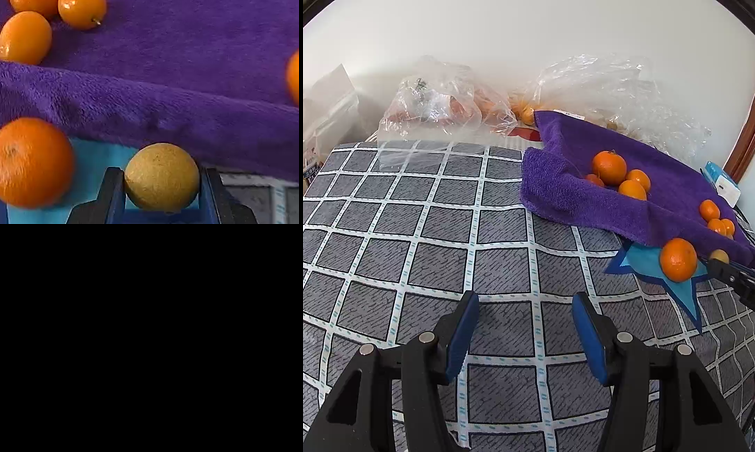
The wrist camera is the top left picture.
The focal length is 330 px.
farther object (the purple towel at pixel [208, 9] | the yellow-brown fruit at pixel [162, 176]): The purple towel
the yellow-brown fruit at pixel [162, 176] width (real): 2.6 cm
